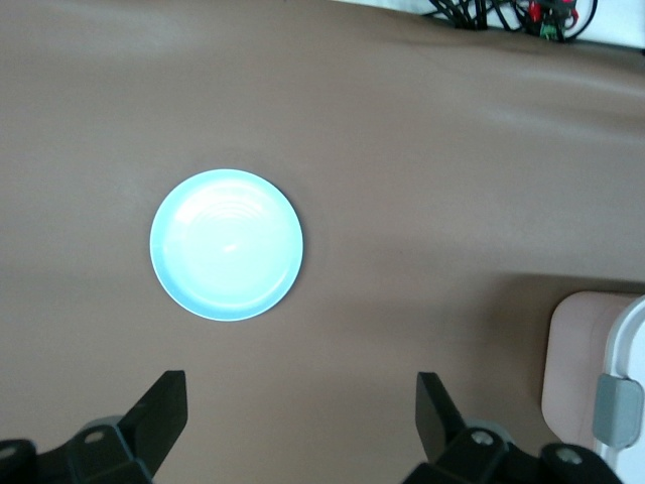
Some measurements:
1. From this photo, how wide is the blue plate?
a: 11.7 inches
b: 18.6 inches
c: 7.3 inches
d: 4.6 inches
c
2. The pale lidded box is how far from the camera?
a: 15.6 inches
b: 8.4 inches
c: 4.5 inches
d: 2.4 inches
a
3. What is the true 3D distance from the blue plate located at (x=227, y=245) to the pale lidded box located at (x=595, y=374)?
a: 11.0 inches
b: 16.9 inches
b
4. What's the distance from my viewpoint to the blue plate?
a: 19.2 inches
b: 4.2 inches
c: 8.9 inches
a
